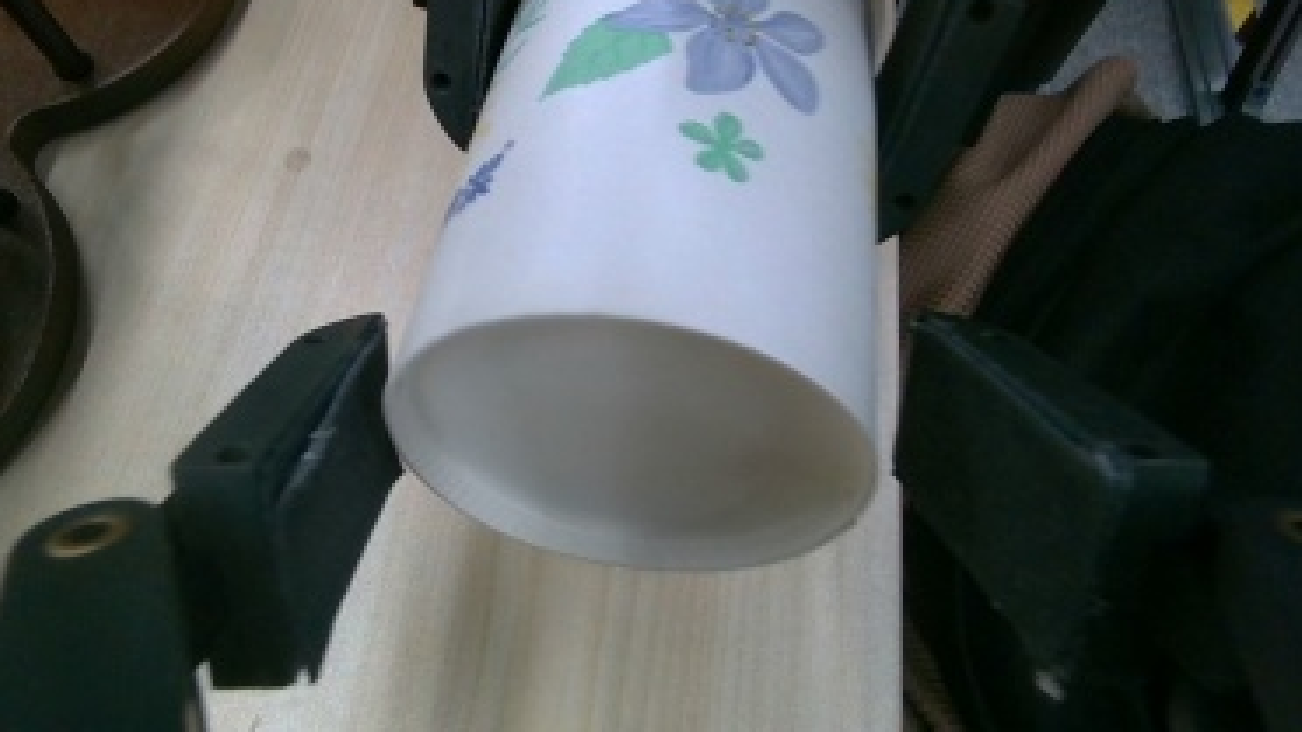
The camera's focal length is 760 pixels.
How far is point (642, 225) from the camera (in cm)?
6.0
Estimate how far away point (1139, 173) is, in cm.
25.6
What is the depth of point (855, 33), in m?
0.085
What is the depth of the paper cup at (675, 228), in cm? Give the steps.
Real size ~ 4.0 cm
Opposite edges: (445, 225), (872, 231)
Apparent size = sqrt((872 - 445)**2 + (231 - 225)**2) = 427 px
Depth = focal length * real size / apparent size = 760 * 4.0 / 427 = 7.1 cm
